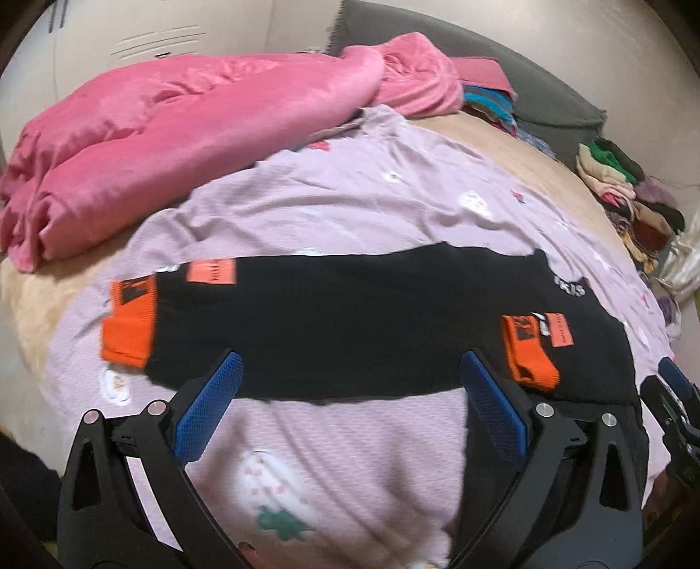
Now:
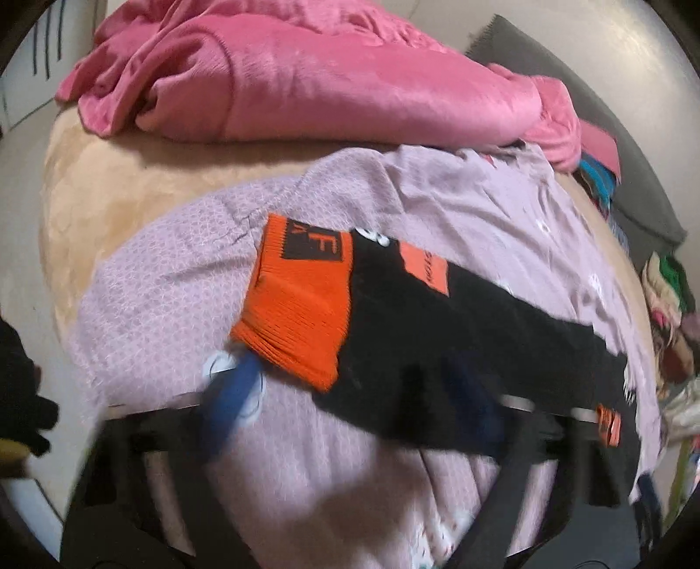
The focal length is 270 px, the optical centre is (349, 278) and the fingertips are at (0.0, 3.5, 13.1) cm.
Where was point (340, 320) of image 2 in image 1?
[149, 328]
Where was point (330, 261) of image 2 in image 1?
[143, 295]
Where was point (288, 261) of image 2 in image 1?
[123, 306]
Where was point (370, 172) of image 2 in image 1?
[165, 225]
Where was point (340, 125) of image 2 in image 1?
[148, 201]
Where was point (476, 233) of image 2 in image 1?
[275, 222]
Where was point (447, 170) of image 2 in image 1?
[236, 187]
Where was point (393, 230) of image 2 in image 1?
[190, 256]
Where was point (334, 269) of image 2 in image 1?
[146, 299]
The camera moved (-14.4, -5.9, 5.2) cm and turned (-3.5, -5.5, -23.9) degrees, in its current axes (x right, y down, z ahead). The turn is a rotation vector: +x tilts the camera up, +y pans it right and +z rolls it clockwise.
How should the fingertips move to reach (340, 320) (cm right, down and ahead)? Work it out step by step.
Same point in image 1: (149, 328)
Lens distortion: too large to triangulate
Depth by eye ≈ 14.0 cm
Right of the camera = (x − centre x) × depth / focal length = (340 − 349) × 14.0 / 270 = -0.5 cm
Down from the camera = (y − centre y) × depth / focal length = (320 − 278) × 14.0 / 270 = 2.2 cm
Offset = (right, down, depth) − fingertips = (-0.5, 2.2, 14.0) − (0.0, 3.5, 13.1) = (-0.5, -1.3, 0.9) cm
Would the fingertips close on that exact spot? maybe
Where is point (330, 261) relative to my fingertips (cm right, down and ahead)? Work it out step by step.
Same point in image 1: (143, 295)
Lens distortion: too large to triangulate
Depth by eye ≈ 15.2 cm
Right of the camera = (x − centre x) × depth / focal length = (330 − 349) × 15.2 / 270 = -1.1 cm
Down from the camera = (y − centre y) × depth / focal length = (261 − 278) × 15.2 / 270 = -1.0 cm
Offset = (right, down, depth) − fingertips = (-1.1, -1.0, 15.2) − (0.0, 3.5, 13.1) = (-1.1, -4.5, 2.1) cm
Would the fingertips close on that exact spot? no
